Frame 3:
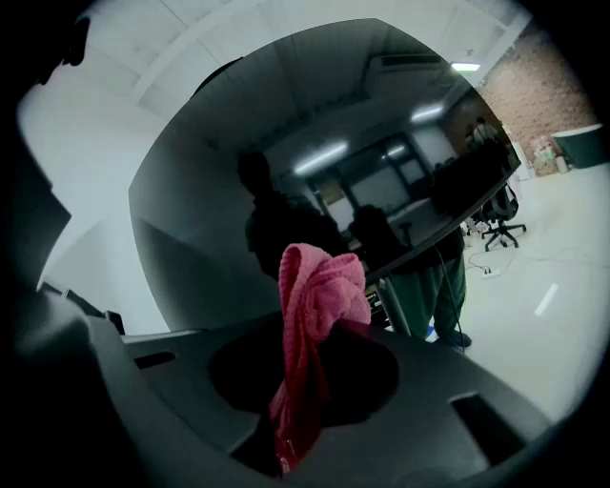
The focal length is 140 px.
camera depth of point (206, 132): 135.0 cm
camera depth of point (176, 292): 55.2 cm
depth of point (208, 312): 66.1 cm
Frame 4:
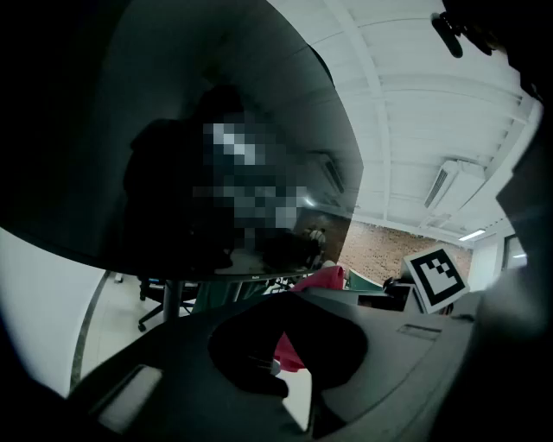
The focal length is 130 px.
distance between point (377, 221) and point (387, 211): 58.6 cm
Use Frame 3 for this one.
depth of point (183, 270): 64.4 cm
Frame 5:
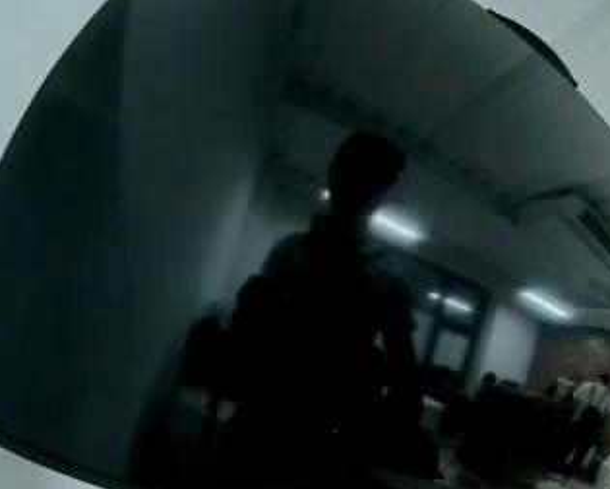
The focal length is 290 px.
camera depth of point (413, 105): 209.0 cm
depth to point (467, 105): 186.3 cm
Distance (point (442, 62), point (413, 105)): 44.8 cm
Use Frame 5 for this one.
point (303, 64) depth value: 210.8 cm
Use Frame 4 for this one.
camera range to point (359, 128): 150.9 cm
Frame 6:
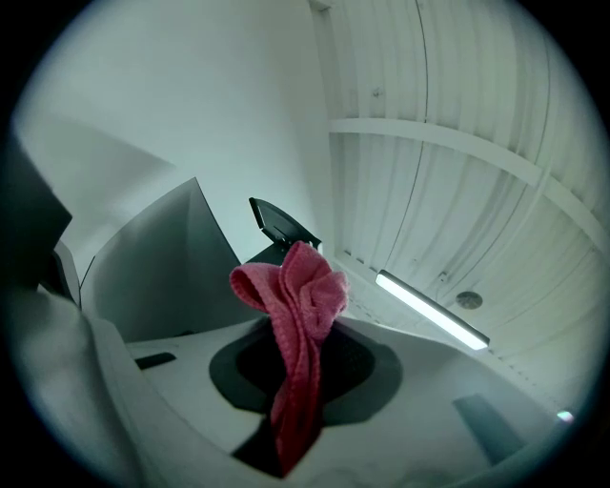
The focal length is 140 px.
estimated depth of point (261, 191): 97.1 cm
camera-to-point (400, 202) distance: 112.2 cm
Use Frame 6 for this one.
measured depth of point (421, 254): 117.9 cm
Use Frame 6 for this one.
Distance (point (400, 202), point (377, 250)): 70.1 cm
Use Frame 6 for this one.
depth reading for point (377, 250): 164.6 cm
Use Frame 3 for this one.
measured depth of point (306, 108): 171.9 cm
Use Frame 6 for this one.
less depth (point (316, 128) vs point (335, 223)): Point (316, 128)
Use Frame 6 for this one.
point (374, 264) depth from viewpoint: 179.4 cm
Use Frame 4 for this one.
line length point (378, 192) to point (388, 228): 174.8 cm
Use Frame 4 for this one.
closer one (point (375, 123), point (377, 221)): Point (375, 123)
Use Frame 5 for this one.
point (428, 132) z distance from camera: 228.3 cm
